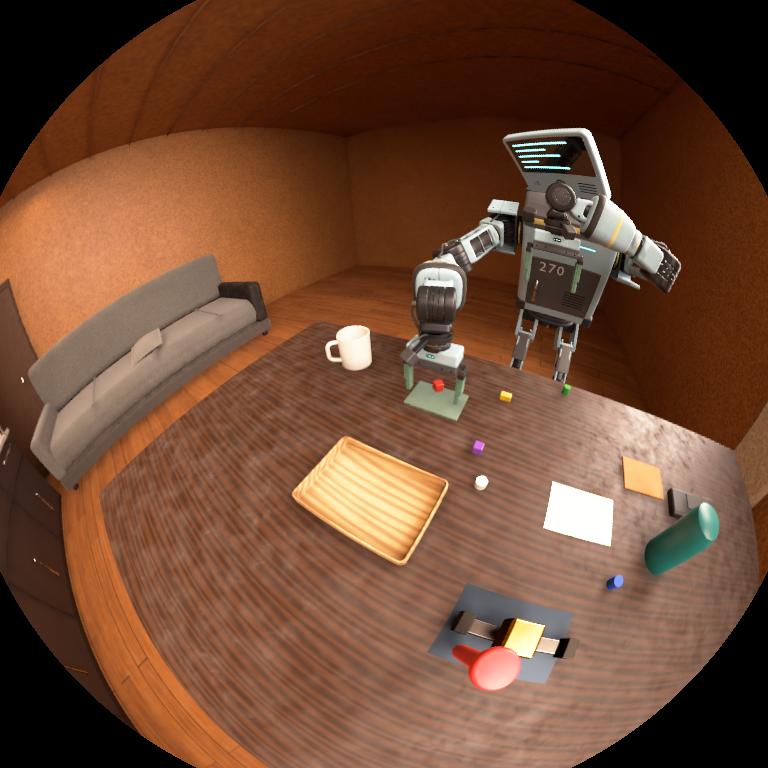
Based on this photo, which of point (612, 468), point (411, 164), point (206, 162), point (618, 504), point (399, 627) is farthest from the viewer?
point (411, 164)

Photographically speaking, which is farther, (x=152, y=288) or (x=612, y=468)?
(x=152, y=288)

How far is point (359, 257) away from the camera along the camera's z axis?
5220 millimetres

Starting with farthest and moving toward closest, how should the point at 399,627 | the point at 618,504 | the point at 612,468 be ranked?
the point at 612,468
the point at 618,504
the point at 399,627

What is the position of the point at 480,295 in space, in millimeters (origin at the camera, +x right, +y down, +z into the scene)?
(1379, -1265, 3359)

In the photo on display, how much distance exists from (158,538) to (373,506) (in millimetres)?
458

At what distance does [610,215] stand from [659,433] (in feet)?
1.871

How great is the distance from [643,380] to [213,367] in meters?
4.316

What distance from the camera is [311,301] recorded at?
354.6 centimetres

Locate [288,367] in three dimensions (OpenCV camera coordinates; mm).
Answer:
(-290, -50, 745)

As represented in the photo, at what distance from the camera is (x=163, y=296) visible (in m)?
2.132

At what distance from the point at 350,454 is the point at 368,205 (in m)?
5.382

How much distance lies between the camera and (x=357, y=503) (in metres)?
0.398

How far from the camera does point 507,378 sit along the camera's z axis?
0.635 m

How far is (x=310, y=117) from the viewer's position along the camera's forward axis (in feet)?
7.413

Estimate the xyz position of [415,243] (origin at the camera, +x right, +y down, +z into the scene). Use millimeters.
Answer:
(601, -2683, 4395)

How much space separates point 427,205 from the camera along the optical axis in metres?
3.806

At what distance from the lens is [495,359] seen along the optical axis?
6.807ft

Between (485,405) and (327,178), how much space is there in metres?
5.160

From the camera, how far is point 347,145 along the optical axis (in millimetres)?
3613

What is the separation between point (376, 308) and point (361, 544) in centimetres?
300.4

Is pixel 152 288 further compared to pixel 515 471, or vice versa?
pixel 152 288
